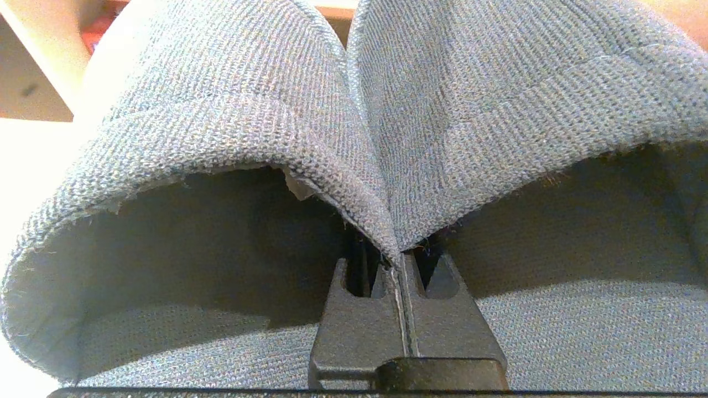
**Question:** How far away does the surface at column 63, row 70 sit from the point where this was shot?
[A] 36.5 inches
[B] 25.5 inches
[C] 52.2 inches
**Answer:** [B] 25.5 inches

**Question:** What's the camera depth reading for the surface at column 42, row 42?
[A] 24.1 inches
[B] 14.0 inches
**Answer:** [A] 24.1 inches

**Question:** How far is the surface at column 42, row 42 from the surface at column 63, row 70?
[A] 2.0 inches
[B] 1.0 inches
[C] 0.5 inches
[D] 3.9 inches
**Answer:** [A] 2.0 inches

